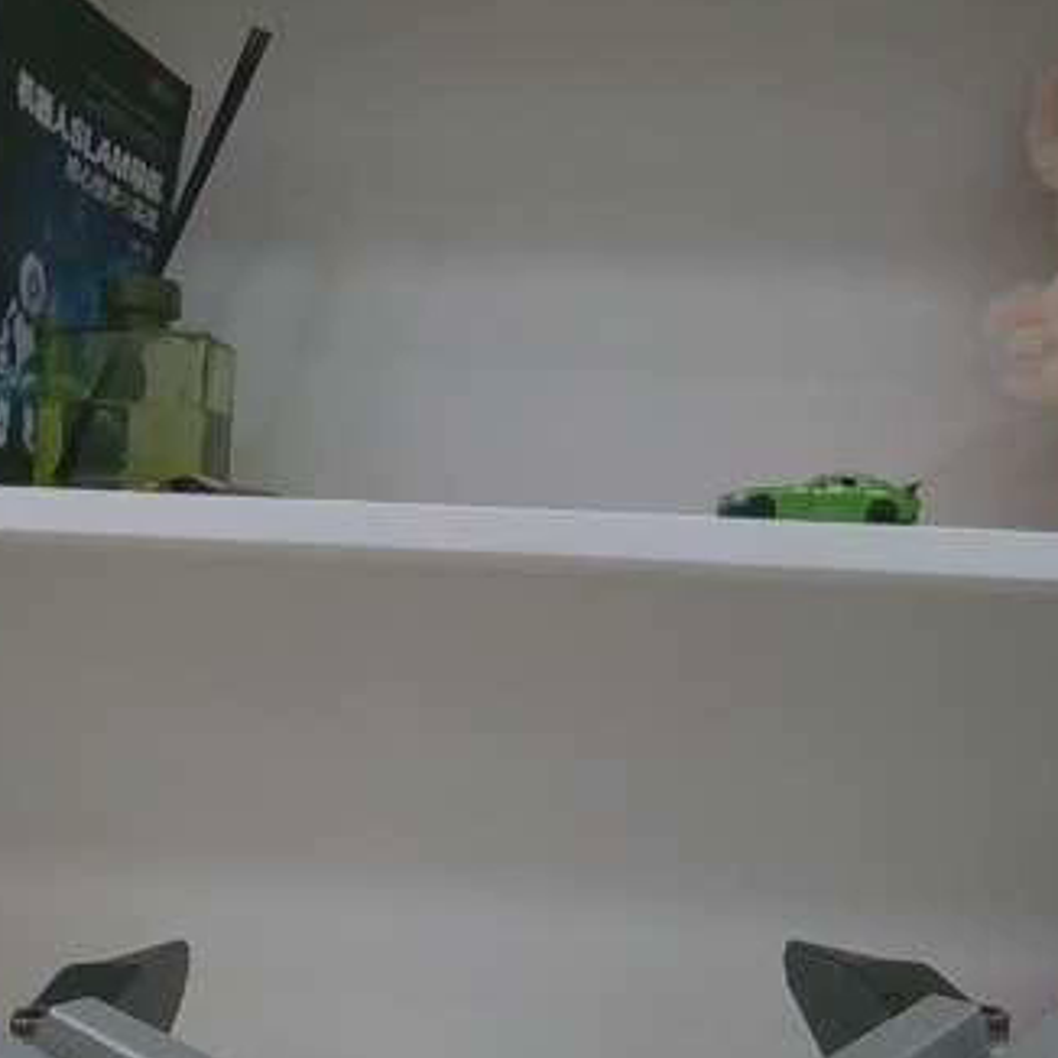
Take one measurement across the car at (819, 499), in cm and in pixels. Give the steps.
Real size ~ 8.3 cm
Endpoints: (718, 499), (923, 499)
Size in pixels = 923 - 718 = 205 px
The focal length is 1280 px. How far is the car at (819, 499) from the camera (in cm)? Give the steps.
Distance = focal length * real size / size in pixels = 1280 * 8.3 / 205 = 51.8 cm
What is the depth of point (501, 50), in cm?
72.5
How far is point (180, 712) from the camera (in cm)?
76.4
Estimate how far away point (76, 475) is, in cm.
64.4
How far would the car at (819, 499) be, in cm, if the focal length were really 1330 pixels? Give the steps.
Distance = focal length * real size / size in pixels = 1330 * 8.3 / 205 = 53.8 cm
